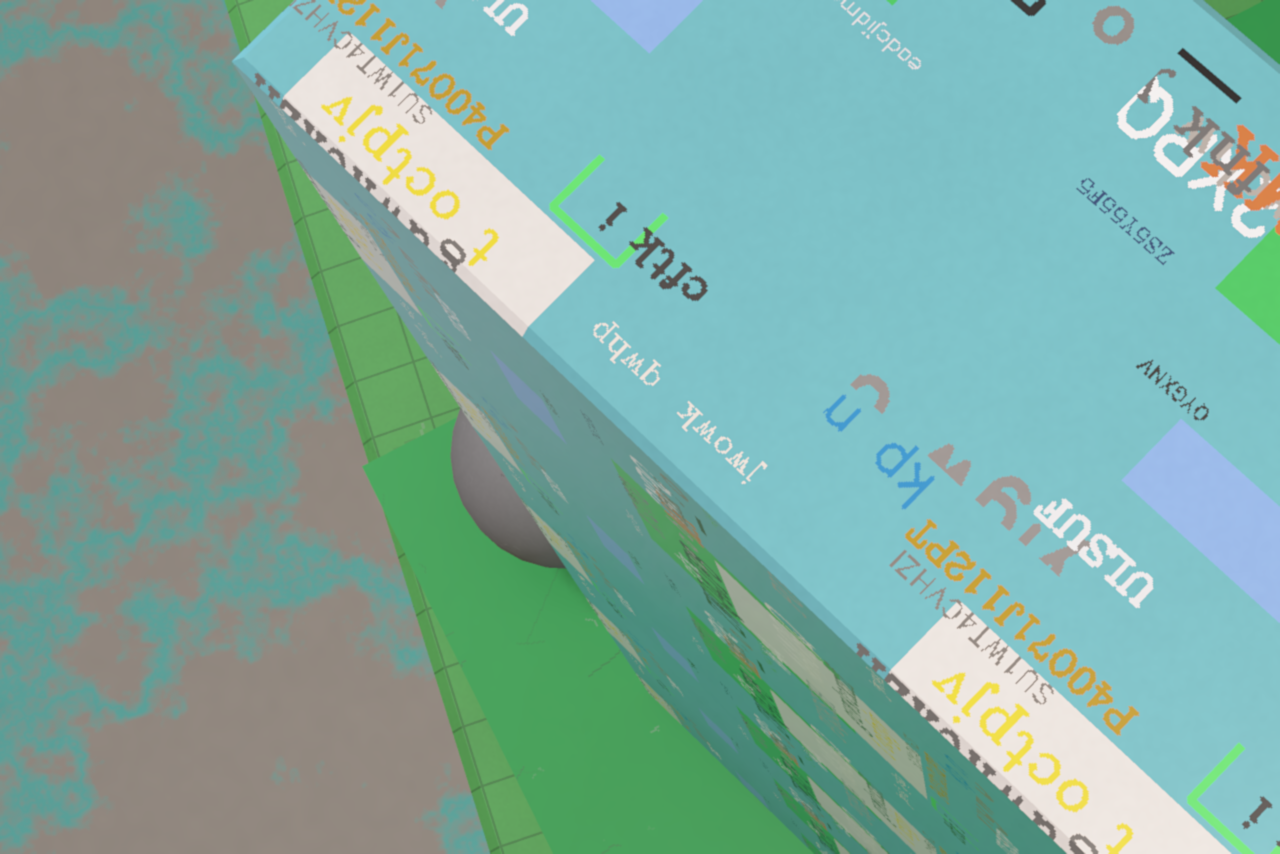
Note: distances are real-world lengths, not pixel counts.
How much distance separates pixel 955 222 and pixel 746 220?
0.051ft

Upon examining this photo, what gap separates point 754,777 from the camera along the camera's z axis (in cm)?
48.5

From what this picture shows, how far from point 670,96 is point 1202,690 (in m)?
0.060

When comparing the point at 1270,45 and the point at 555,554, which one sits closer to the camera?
the point at 555,554

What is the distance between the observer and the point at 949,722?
0.227 metres

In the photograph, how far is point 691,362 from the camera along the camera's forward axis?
0.774 feet

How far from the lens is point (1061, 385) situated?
233mm

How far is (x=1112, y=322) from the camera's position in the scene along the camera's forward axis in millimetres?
233

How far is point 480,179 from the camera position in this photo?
0.792ft

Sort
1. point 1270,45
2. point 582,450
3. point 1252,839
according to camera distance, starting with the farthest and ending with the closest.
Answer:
1. point 1270,45
2. point 582,450
3. point 1252,839

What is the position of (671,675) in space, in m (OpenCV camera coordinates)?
(0.004, 0.034, 0.442)

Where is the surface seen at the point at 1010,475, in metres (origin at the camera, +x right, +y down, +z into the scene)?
(0.027, 0.004, 0.231)

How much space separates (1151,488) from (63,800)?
1338 millimetres

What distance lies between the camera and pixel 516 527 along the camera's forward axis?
51.9 centimetres

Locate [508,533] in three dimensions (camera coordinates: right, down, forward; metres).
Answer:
(-0.021, 0.017, 0.521)

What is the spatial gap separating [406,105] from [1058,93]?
49 millimetres

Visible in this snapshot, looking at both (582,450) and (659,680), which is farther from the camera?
(659,680)

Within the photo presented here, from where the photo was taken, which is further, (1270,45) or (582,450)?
(1270,45)

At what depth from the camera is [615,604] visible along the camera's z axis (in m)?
0.414

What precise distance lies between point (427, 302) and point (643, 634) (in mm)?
145

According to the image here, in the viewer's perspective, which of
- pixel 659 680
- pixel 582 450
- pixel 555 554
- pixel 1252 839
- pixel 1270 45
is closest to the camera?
pixel 1252 839

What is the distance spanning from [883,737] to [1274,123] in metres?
0.063

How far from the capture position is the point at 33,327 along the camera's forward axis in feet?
5.182
